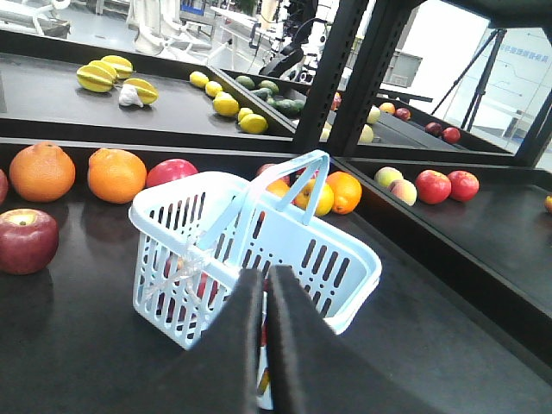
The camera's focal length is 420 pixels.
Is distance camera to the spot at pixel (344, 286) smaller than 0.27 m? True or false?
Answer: false
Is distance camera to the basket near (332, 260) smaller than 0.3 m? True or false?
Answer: false
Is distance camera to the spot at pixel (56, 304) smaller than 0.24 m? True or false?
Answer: false
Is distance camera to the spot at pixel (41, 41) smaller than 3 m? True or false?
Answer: true
